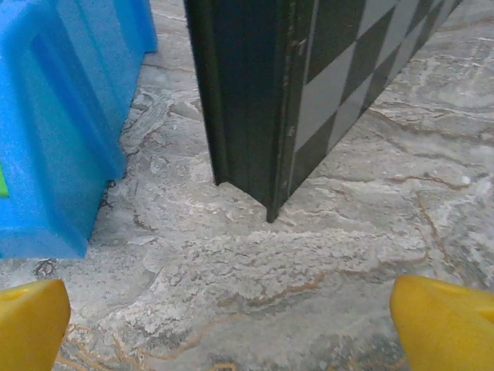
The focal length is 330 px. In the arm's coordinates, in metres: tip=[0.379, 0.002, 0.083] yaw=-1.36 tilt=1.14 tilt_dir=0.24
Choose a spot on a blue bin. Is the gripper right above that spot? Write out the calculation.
Blue bin: at (62, 37)
Going straight down, the gripper lands at: (239, 346)
Gap right in the picture ≈ -0.066 m
Gap up in the picture ≈ 0.097 m
Picture right, in the arm's axes = (cos(yaw), sin(yaw)) = (cos(-1.36), sin(-1.36)) = (0.209, -0.978)
Picture up, in the arm's axes = (-sin(yaw), cos(yaw)) = (0.978, 0.209)
Move = gap right × picture right + gap up × picture up = -0.066 × (0.209, -0.978) + 0.097 × (0.978, 0.209) = (0.081, 0.085) m
Target = tip + move = (0.379, 0.002) + (0.081, 0.085) = (0.460, 0.087) m
Distance to move = √(0.081² + 0.085²) = 0.117 m
Lined up (within 0.02 m)? 0.117 ≥ 0.02, so no
